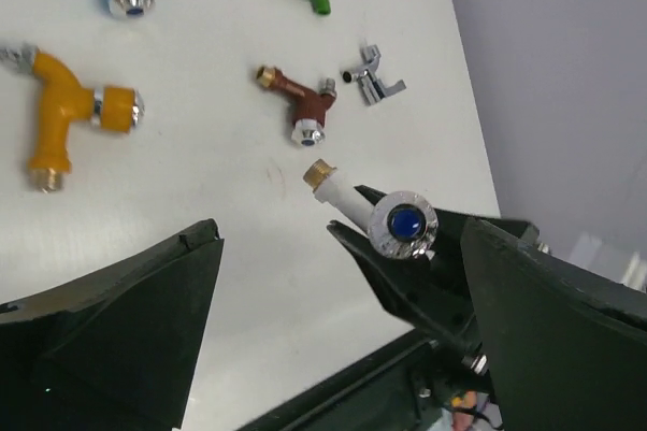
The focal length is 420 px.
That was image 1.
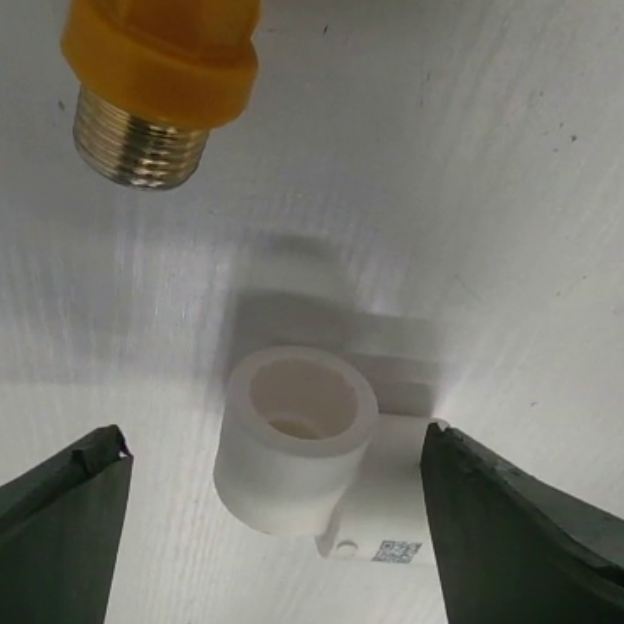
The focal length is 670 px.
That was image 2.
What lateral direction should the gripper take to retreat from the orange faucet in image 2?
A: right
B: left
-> A
